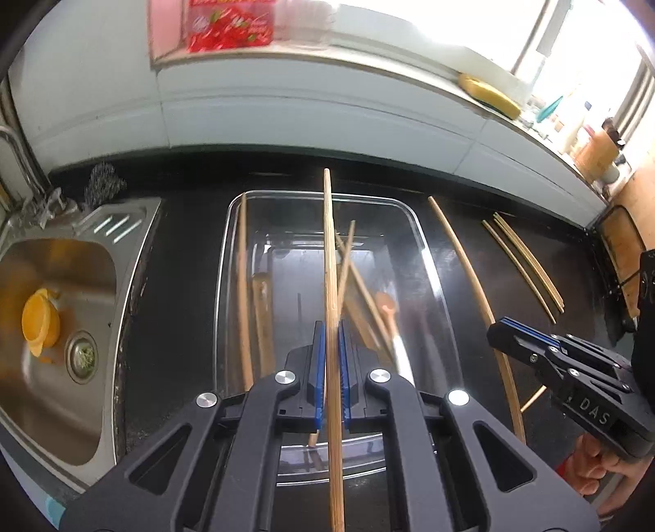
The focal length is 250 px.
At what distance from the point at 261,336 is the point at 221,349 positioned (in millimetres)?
51

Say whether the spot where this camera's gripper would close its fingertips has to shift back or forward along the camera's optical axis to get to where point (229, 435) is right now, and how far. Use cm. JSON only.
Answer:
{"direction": "back", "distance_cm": 7.0}

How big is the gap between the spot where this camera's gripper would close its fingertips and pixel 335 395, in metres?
0.037

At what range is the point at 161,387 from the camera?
6.91 inches

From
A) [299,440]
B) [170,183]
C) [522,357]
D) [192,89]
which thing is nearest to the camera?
[522,357]

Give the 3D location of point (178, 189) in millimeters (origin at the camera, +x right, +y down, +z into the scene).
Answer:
(-206, -107, 293)

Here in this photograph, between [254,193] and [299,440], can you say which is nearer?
[299,440]

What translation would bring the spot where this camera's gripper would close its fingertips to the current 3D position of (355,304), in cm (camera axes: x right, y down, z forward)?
(2.9, 0.3, 12.0)

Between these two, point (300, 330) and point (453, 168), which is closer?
point (300, 330)

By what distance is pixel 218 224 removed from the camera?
0.278m

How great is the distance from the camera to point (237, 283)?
0.686ft

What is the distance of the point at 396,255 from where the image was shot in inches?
11.53

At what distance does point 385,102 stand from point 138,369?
404 mm

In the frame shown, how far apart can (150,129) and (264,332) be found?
314 mm

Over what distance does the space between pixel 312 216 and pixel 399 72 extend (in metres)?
0.209

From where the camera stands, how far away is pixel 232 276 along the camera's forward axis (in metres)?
0.207

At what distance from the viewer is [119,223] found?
246mm

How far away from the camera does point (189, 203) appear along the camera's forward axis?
0.285m

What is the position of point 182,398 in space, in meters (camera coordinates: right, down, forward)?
(-0.129, 0.118, 0.176)

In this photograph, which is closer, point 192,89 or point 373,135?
point 192,89

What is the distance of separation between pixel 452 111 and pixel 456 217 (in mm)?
174

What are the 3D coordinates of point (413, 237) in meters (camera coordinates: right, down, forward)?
(0.096, -0.033, 0.269)

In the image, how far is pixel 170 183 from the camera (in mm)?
296

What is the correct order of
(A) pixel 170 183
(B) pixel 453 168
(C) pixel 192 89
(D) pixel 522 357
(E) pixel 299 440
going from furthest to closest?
(B) pixel 453 168
(A) pixel 170 183
(C) pixel 192 89
(E) pixel 299 440
(D) pixel 522 357

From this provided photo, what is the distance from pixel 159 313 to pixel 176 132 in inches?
9.37

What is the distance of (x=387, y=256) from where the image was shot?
295 mm

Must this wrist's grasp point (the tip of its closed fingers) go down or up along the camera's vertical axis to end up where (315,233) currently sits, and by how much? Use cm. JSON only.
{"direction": "up", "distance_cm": 7.4}
